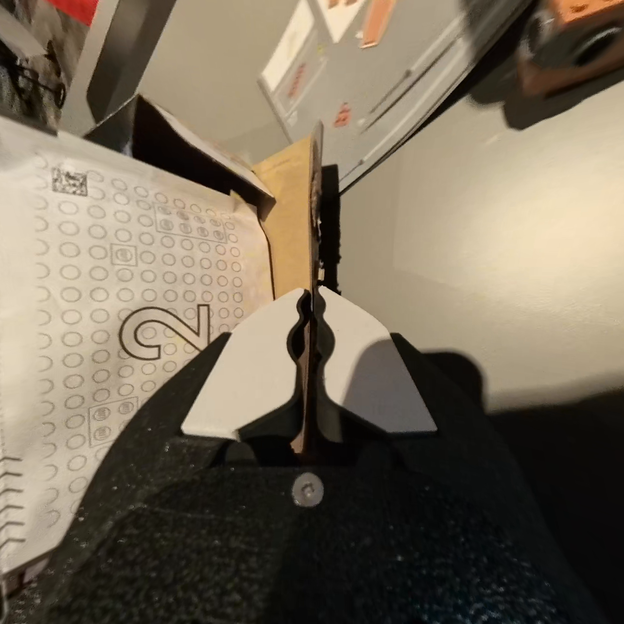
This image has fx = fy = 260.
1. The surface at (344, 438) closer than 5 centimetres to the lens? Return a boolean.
false
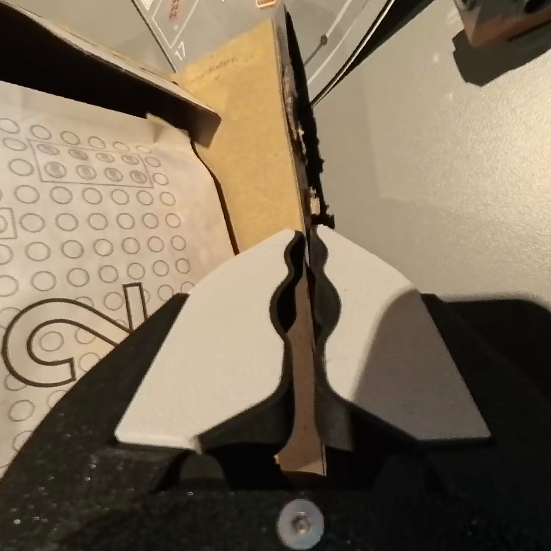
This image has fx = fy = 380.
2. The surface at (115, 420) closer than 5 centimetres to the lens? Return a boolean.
false
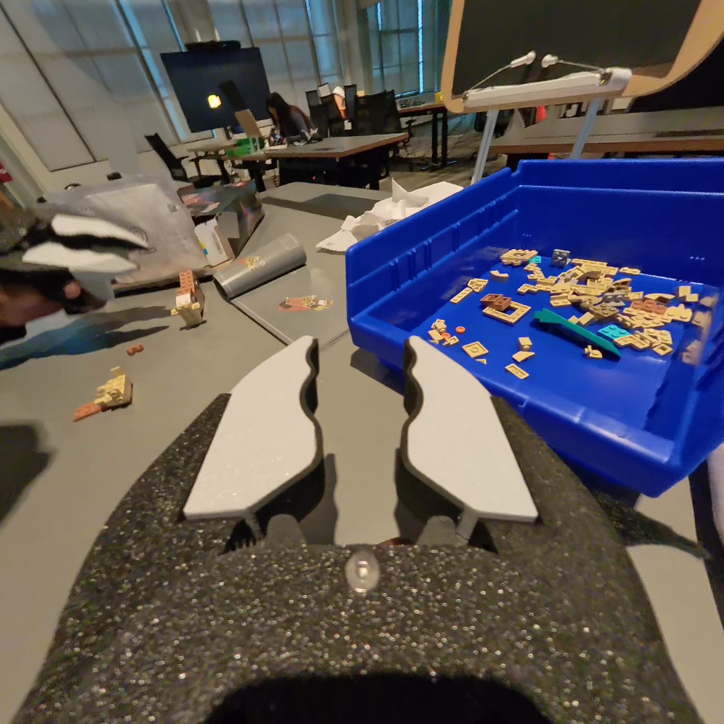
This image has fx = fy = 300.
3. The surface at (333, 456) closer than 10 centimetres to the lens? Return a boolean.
false
